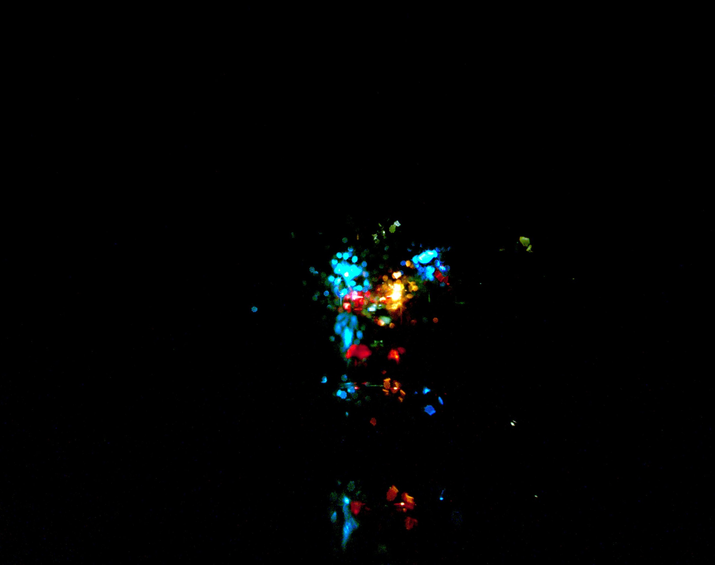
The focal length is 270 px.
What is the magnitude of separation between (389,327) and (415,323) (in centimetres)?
88

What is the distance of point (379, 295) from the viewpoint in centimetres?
927

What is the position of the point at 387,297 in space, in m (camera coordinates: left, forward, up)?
(-0.88, 9.24, -0.58)

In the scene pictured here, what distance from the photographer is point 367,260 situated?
41848 millimetres

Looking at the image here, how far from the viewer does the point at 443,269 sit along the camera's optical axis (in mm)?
46714

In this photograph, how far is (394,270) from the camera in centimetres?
4117

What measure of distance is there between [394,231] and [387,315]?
33.6 metres

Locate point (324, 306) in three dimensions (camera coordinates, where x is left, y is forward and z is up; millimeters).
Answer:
(2521, 17827, -1664)

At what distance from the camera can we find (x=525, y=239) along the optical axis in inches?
257

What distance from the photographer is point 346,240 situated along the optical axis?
4241 cm

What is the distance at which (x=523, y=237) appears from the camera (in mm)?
6452

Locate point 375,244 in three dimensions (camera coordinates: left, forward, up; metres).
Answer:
(-2.01, 41.59, 5.54)

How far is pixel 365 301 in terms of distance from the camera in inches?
365

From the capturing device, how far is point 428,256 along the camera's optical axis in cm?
4024

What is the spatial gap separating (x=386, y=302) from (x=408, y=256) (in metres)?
32.3
